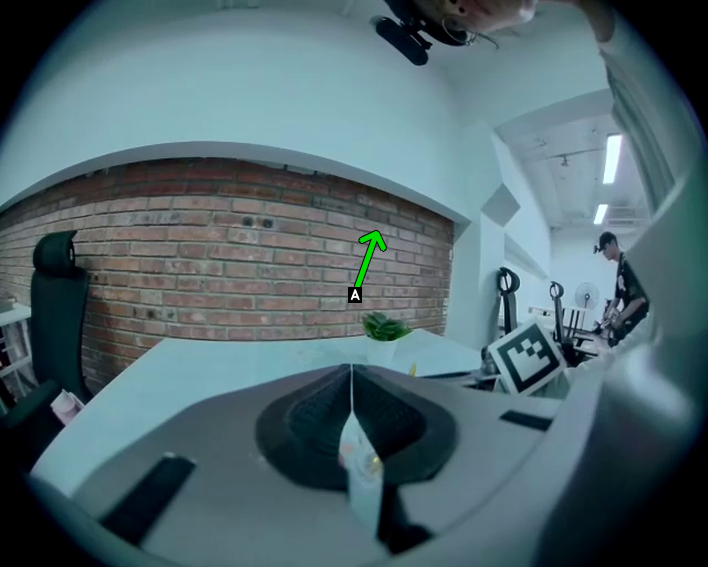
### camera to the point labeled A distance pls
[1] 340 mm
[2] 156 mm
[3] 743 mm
3

